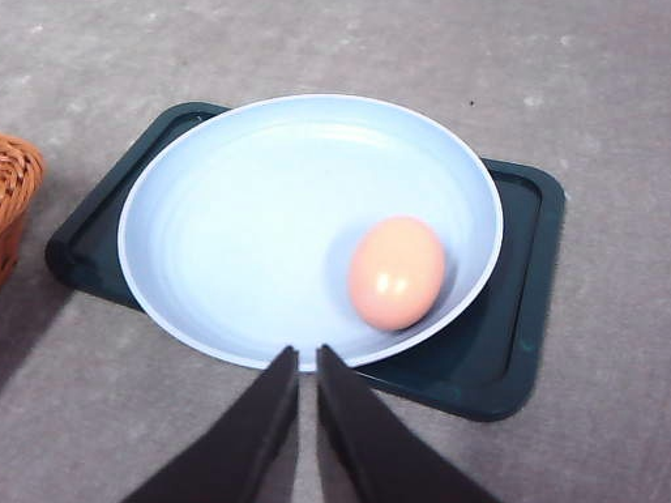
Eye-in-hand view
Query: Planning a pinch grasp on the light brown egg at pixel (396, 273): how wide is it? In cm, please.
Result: 4
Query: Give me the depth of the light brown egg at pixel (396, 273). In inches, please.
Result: 10
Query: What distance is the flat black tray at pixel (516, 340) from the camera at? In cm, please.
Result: 28
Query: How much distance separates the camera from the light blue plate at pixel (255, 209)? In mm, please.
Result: 344
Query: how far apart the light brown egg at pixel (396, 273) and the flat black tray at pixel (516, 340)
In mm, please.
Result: 66
